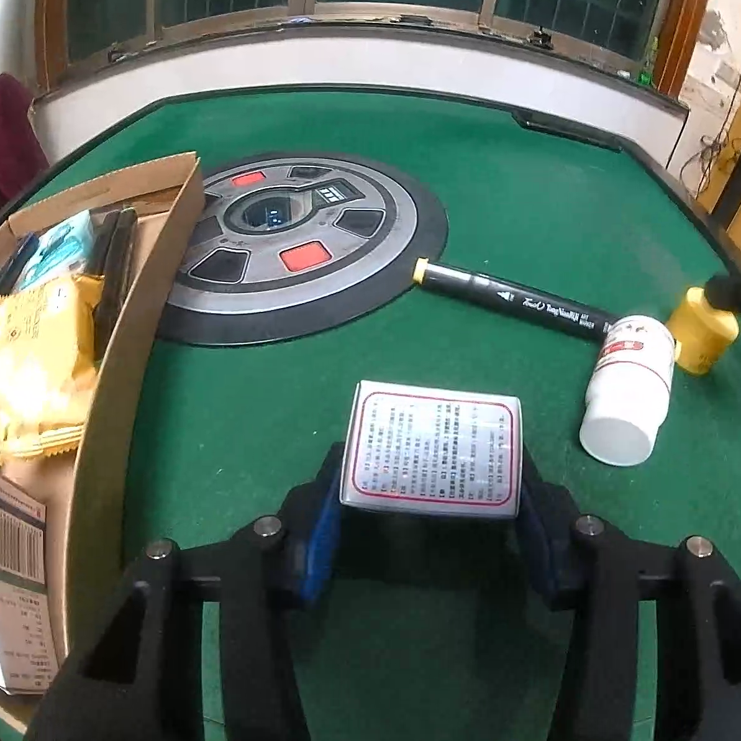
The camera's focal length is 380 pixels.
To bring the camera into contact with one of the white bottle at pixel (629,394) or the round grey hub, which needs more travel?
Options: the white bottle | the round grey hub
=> the round grey hub
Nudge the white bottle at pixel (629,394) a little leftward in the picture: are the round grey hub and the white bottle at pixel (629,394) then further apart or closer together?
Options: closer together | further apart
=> closer together
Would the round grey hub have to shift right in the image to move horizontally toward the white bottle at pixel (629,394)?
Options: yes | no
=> yes
